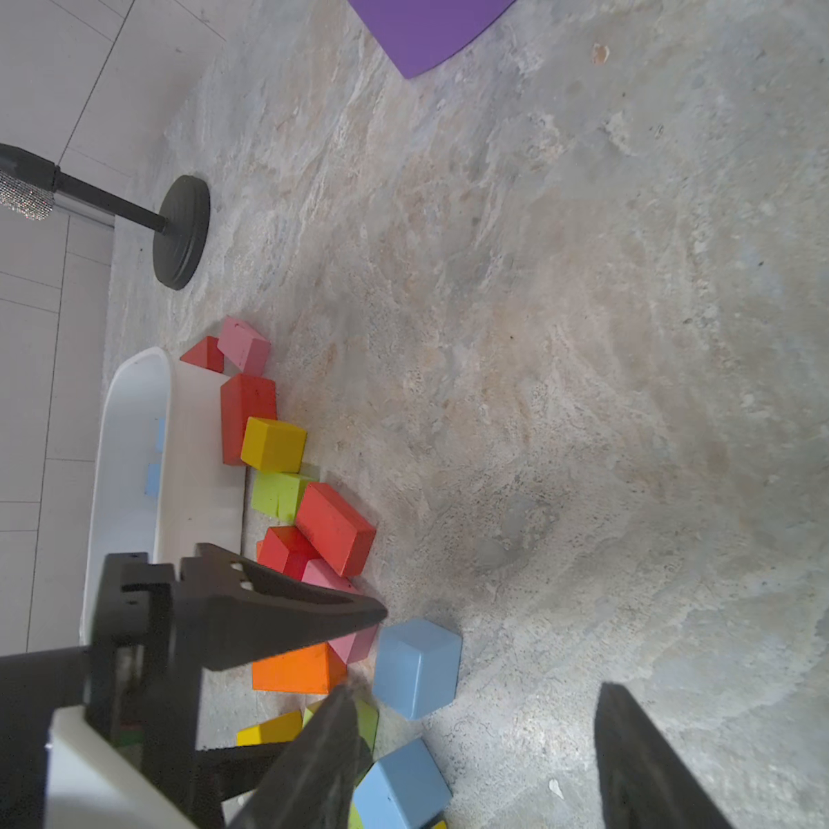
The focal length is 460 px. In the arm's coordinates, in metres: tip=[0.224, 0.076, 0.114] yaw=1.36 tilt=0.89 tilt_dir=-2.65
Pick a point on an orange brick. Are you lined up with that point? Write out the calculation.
Orange brick: pixel (300, 671)
Where the gripper would land, going straight down: (653, 622)
Gap right in the image ≈ -0.216 m
Gap up in the image ≈ -0.050 m
Image right, in the arm's axes = (cos(yaw), sin(yaw)) = (cos(1.36), sin(1.36)) = (0.209, 0.978)
Image up, in the arm's axes = (-sin(yaw), cos(yaw)) = (-0.978, 0.209)
Move = gap right · image right + gap up · image up = -0.216 · (0.209, 0.978) + (-0.050) · (-0.978, 0.209) = (0.004, -0.222) m
Target = tip + move = (0.224, 0.076) + (0.004, -0.222) = (0.228, -0.146) m
Length of the move = √(0.004² + (-0.222)²) = 0.222 m
Lined up (within 0.02 m)? 0.222 ≥ 0.02, so no
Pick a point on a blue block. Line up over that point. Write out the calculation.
Blue block: pixel (415, 683)
Where the gripper would land, going straight down: (653, 622)
Gap right in the image ≈ -0.101 m
Gap up in the image ≈ -0.033 m
Image right, in the arm's axes = (cos(yaw), sin(yaw)) = (cos(1.36), sin(1.36)) = (0.209, 0.978)
Image up, in the arm's axes = (-sin(yaw), cos(yaw)) = (-0.978, 0.209)
Move = gap right · image right + gap up · image up = -0.101 · (0.209, 0.978) + (-0.033) · (-0.978, 0.209) = (0.011, -0.106) m
Target = tip + move = (0.224, 0.076) + (0.011, -0.106) = (0.235, -0.030) m
Length of the move = √(0.011² + (-0.106)²) = 0.107 m
Lined up to begin with (within 0.02 m)? 0.107 ≥ 0.02, so no
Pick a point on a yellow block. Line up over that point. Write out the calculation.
Yellow block: pixel (272, 439)
Where the gripper would land, going straight down: (653, 622)
Gap right in the image ≈ -0.242 m
Gap up in the image ≈ 0.087 m
Image right, in the arm's axes = (cos(yaw), sin(yaw)) = (cos(1.36), sin(1.36)) = (0.209, 0.978)
Image up, in the arm's axes = (-sin(yaw), cos(yaw)) = (-0.978, 0.209)
Move = gap right · image right + gap up · image up = -0.242 · (0.209, 0.978) + 0.087 · (-0.978, 0.209) = (-0.136, -0.218) m
Target = tip + move = (0.224, 0.076) + (-0.136, -0.218) = (0.088, -0.142) m
Length of the move = √((-0.136)² + (-0.218)²) = 0.257 m
Lined up to begin with (within 0.02 m)? 0.257 ≥ 0.02, so no
